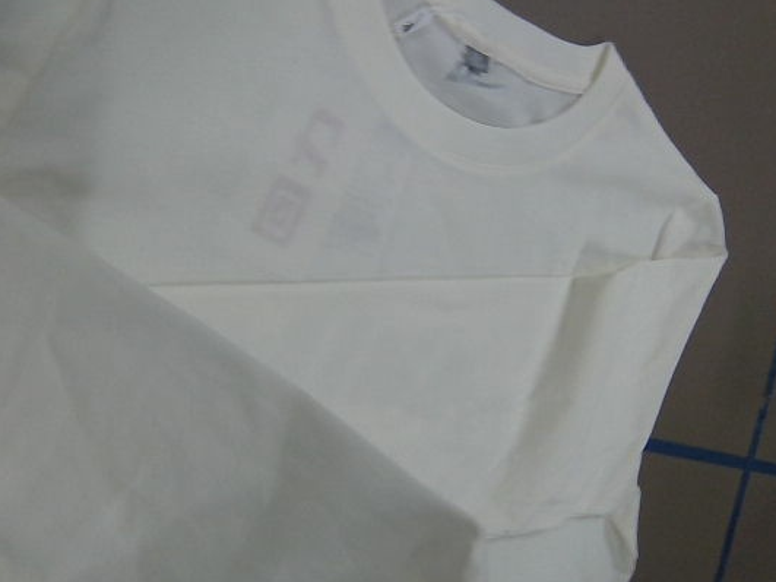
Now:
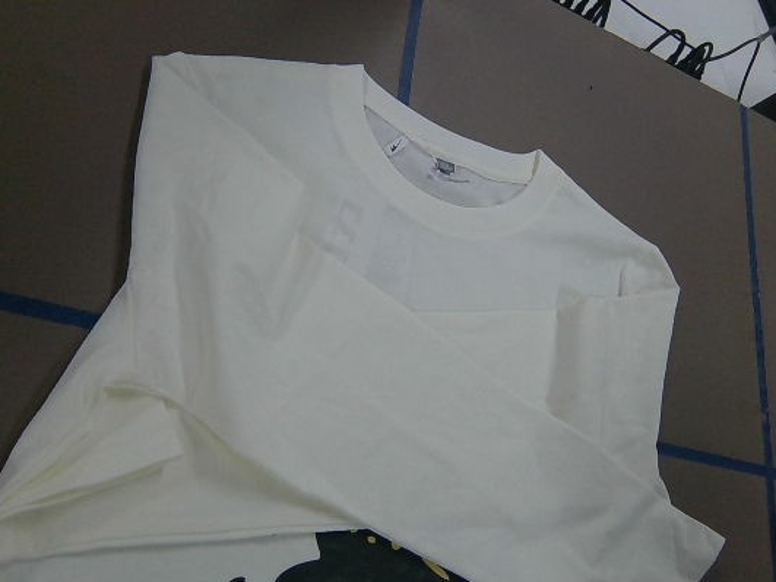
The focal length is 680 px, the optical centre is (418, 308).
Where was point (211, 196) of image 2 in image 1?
[104, 91]
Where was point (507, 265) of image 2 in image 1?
[528, 215]
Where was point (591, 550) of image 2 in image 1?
[542, 562]
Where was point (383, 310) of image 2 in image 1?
[350, 280]
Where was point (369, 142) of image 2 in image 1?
[369, 11]
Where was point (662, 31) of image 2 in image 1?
out of view
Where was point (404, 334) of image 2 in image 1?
[373, 313]
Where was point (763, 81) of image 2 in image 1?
out of view
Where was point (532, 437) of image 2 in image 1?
[507, 443]
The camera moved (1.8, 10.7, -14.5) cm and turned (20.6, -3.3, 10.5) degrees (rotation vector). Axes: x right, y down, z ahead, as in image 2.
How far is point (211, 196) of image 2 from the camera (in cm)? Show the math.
Same point in image 1: (104, 91)
Lens distortion: small
With the camera's turn undone = (104, 91) rotated by (-20.6, 3.3, -10.5) degrees = (149, 397)
Parallax in y = 397 - 196 = 201 px
Pixels from centre = 397 - 308 = 89 px
Depth = (focal length · move down - pixels from centre · move ahead) / parallax = (680 · 10.7 - 89 · (-14.5)) / 201 = (7276 - (-1290.5)) / 201 = 8566.5 / 201 = 42.6 cm
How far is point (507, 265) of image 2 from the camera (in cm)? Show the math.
Same point in image 1: (528, 215)
Lens distortion: small
With the camera's turn undone = (528, 215) rotated by (-20.6, 3.3, -10.5) degrees = (574, 439)
Parallax in y = 439 - 265 = 174 px
Pixels from centre = 439 - 308 = 131 px
Depth = (focal length · move down - pixels from centre · move ahead) / parallax = (680 · 10.7 - 131 · (-14.5)) / 174 = (7276 - (-1899.5)) / 174 = 9175.5 / 174 = 52.7 cm
